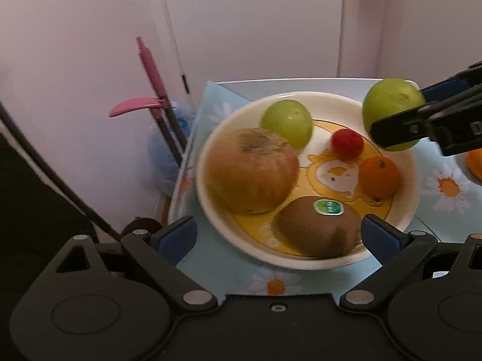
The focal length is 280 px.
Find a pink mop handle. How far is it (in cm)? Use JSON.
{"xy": [150, 74], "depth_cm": 39.9}
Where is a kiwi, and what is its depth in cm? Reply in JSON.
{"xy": [317, 227], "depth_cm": 18.5}
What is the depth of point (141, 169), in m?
0.98
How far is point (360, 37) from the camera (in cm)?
112.2
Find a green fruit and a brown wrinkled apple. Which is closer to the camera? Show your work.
Green fruit: pixel (287, 123), depth: about 24.5 cm
Brown wrinkled apple: pixel (251, 170), depth: about 19.1 cm
Compare the depths: 19.1 < 24.5
Answer: brown wrinkled apple
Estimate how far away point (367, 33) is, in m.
1.11
